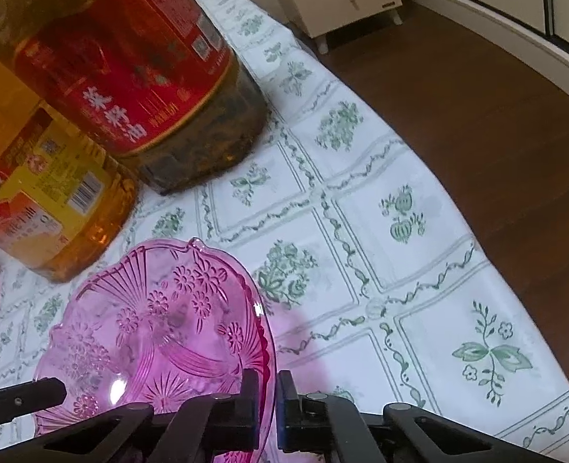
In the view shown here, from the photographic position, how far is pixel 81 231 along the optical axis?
13.43 inches

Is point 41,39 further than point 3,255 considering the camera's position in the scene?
No

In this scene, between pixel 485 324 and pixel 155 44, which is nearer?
pixel 485 324

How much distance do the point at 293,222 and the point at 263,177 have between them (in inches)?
2.41

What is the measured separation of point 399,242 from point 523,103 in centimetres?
97.6

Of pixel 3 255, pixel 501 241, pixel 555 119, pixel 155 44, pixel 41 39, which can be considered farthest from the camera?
pixel 555 119

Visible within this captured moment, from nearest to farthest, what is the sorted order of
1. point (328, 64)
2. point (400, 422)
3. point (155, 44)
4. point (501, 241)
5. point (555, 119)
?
point (400, 422)
point (155, 44)
point (501, 241)
point (555, 119)
point (328, 64)

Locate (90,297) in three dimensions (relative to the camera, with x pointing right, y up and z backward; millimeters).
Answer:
(-119, -38, -210)

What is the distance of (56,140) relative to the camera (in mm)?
305

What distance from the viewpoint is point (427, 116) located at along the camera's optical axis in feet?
3.239

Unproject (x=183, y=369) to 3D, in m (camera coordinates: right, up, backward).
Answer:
(-0.057, -0.077, -0.199)

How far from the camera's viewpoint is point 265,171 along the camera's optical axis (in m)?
0.314

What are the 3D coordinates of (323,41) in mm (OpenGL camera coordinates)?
(158, 747, -1355)

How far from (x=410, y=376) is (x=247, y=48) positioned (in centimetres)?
44.1

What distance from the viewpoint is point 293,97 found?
353mm

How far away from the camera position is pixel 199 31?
277 millimetres

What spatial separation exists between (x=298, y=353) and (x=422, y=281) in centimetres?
8.2

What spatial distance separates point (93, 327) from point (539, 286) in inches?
29.35

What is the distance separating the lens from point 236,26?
52.5 centimetres

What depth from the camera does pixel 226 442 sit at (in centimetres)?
8.1

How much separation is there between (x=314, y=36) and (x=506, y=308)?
1.401 m

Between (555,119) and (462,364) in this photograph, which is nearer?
(462,364)

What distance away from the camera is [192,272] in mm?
197
